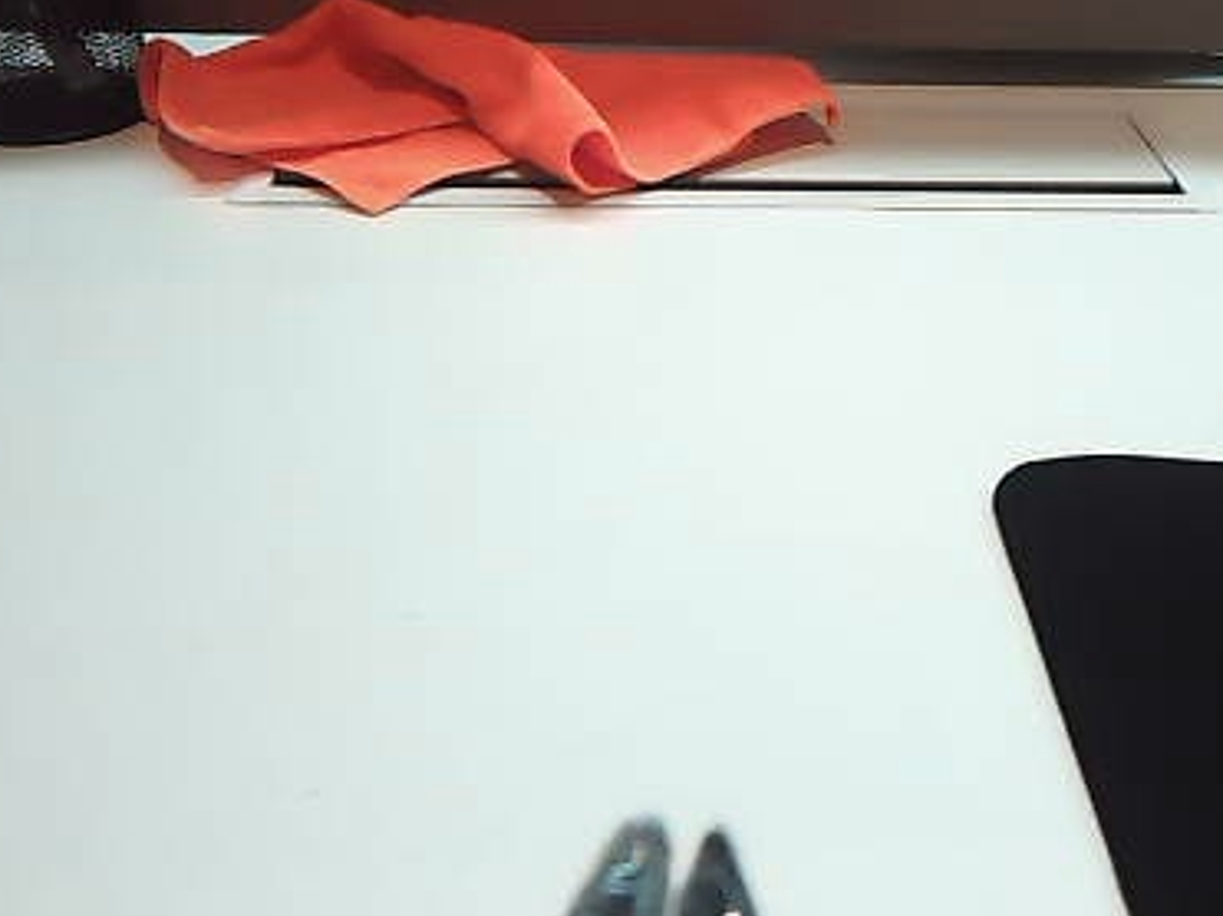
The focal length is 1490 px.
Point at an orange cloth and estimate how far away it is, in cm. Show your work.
Location: (482, 103)
Endpoints: (141, 73), (761, 161)
Apparent size = sqrt((761 - 141)^2 + (161 - 73)^2) = 626 px
Real size: about 26.5 cm
Distance = focal length * real size / apparent size = 1490 * 26.5 / 626 = 63.1 cm
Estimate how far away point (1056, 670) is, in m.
0.356
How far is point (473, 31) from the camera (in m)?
0.650
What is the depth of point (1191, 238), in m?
0.585
